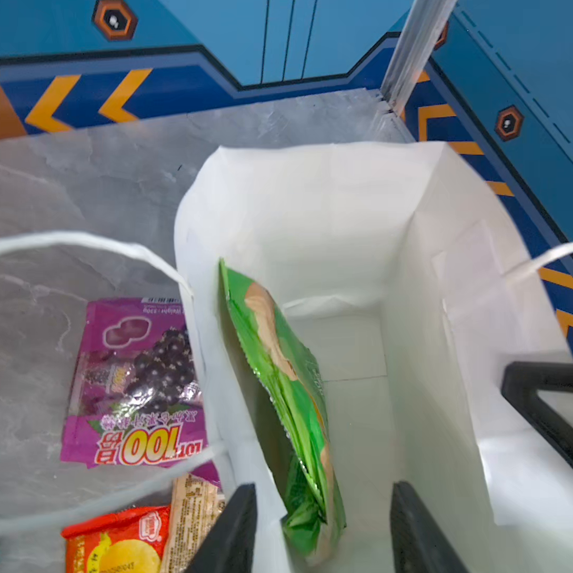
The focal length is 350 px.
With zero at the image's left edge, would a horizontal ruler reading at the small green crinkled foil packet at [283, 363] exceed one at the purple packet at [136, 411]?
Yes.
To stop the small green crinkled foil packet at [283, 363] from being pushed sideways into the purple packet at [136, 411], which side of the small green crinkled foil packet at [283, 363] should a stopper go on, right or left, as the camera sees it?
Left.
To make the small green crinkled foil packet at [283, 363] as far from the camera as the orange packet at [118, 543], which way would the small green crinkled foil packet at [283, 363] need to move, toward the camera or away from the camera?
Away from the camera.
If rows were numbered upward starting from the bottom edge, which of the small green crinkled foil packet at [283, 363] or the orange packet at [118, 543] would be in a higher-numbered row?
The small green crinkled foil packet.
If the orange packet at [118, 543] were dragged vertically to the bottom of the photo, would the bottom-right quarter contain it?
No.
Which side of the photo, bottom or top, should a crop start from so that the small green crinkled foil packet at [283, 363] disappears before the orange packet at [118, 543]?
Top.
